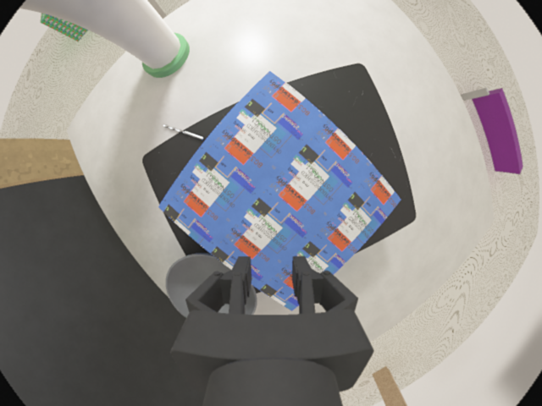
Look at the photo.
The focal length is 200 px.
### Side offset from my fingertips to pixel [339, 205]?
Right 8 centimeters

### Side offset from my fingertips to the drill bit at [185, 132]?
Left 13 centimeters

### Side offset from my fingertips to pixel [189, 233]?
Left 10 centimeters

### Can you tell me how I should move the hand, sideways, vertically and forward or back, to get to the box at [279, 189]?
Right 1 centimeter, up 6 centimeters, forward 6 centimeters

